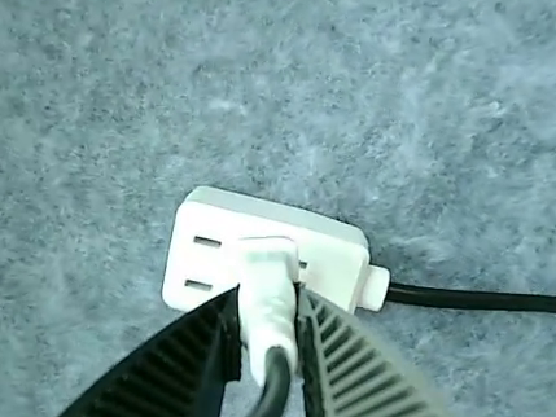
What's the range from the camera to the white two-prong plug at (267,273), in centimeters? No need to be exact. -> 13 cm
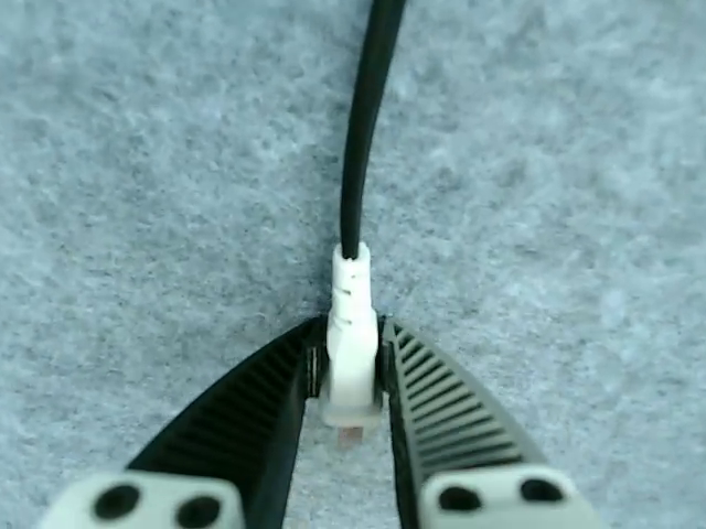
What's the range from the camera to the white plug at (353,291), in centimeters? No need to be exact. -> 10 cm
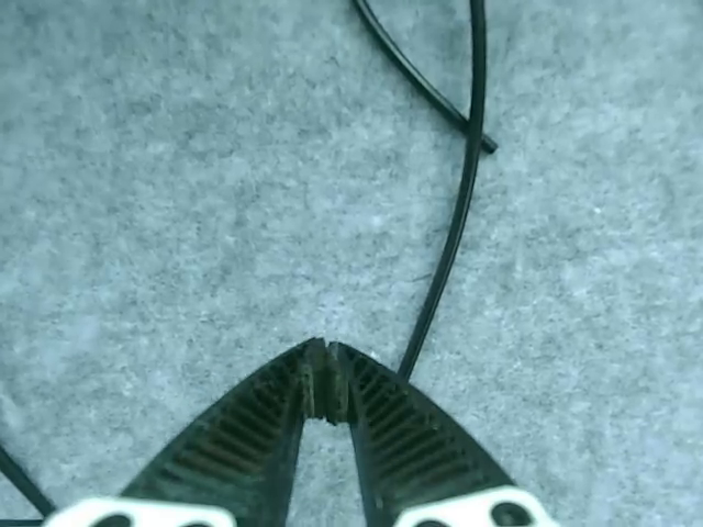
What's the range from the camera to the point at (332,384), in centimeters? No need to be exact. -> 11 cm
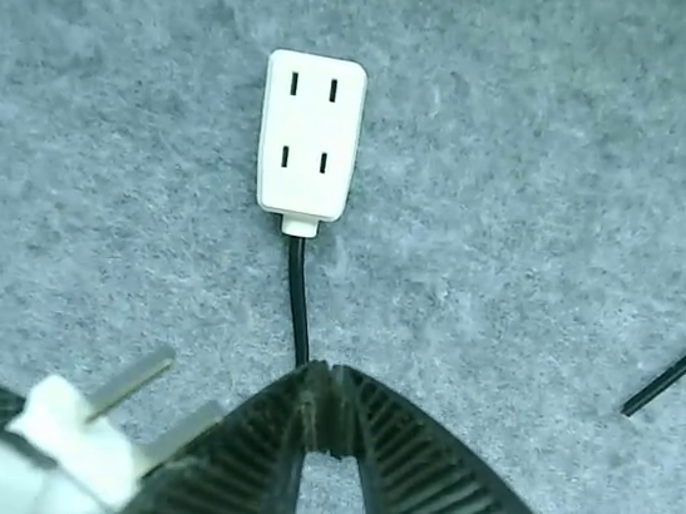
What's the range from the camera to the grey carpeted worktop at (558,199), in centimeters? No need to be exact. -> 19 cm
